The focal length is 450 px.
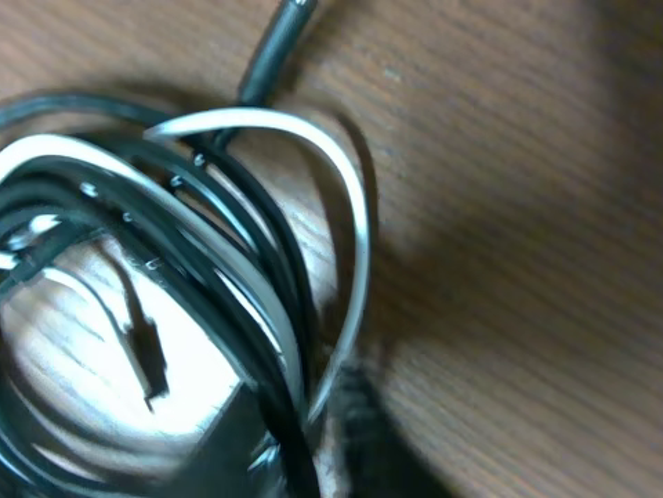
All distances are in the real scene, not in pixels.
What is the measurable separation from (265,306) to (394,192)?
0.04m

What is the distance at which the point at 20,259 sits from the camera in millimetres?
107

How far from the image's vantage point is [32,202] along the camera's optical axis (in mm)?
100

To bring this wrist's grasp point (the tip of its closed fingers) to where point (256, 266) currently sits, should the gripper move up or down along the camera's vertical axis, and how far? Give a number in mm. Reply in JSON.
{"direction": "up", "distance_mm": 30}

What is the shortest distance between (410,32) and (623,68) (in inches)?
1.82

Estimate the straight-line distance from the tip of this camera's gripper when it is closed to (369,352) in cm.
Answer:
3.1

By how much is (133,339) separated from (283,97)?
7.9cm

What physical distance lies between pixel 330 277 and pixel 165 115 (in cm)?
5.7

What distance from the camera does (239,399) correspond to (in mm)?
77

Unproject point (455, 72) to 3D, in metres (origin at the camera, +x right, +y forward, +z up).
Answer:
(0.028, 0.106, 0.041)

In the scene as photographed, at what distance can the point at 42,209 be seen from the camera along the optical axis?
10.1cm

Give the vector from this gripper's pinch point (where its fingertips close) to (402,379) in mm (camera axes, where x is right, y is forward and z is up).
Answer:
(27, 24, 1)

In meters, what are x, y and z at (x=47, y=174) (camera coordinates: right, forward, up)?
(-0.065, 0.097, 0.017)

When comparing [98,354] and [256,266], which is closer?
[256,266]

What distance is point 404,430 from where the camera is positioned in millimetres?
120

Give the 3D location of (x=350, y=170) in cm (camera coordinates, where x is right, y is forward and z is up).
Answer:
(0.4, 10.6, 1.8)

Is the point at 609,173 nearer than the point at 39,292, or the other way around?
the point at 609,173

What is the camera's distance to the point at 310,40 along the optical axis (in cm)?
10.8

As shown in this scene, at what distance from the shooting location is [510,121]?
0.348 feet

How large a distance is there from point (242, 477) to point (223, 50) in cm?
9.7

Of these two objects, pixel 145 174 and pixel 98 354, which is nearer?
pixel 145 174

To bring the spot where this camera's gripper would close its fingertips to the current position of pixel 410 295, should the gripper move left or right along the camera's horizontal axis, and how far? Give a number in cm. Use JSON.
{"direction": "right", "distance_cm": 2.8}

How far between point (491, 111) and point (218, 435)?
3.52 inches

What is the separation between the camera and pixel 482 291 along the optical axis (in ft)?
0.37

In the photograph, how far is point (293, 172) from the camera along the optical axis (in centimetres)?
11.3
